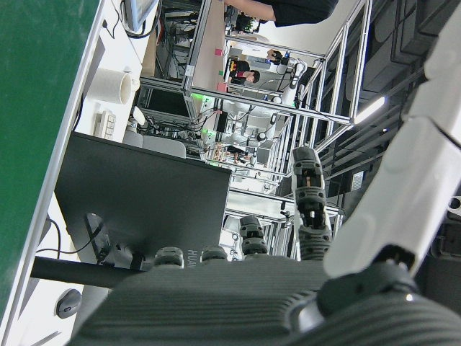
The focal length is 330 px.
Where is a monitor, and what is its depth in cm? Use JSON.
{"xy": [151, 200], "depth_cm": 57.8}
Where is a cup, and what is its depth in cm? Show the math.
Pixel: (111, 86)
Endpoints: (108, 102), (113, 70)
Size in pixels = sqrt((113 - 108)^2 + (102 - 70)^2) = 32 px
Real size: about 8.1 cm
Depth = focal length * real size / size in pixels = 330 * 8.1 / 32 = 83.5 cm
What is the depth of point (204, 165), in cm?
51.2
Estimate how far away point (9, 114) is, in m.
0.196
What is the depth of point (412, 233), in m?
0.089
